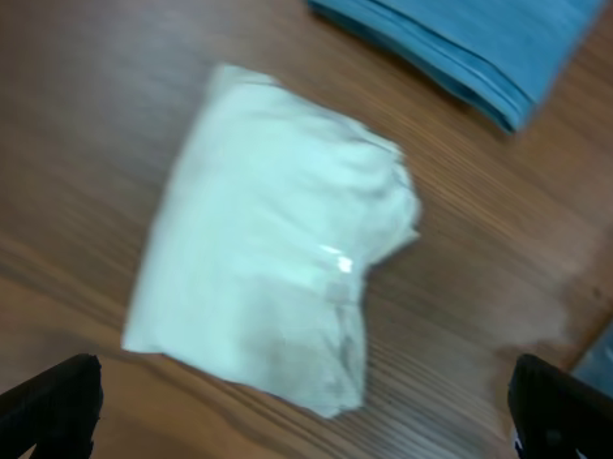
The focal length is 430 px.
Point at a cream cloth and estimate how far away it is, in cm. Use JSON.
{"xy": [275, 283], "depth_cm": 25.8}
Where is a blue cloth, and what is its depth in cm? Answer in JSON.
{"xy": [464, 35], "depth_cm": 26.1}
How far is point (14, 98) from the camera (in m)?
0.285
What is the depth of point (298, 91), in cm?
30.3
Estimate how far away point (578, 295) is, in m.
0.349
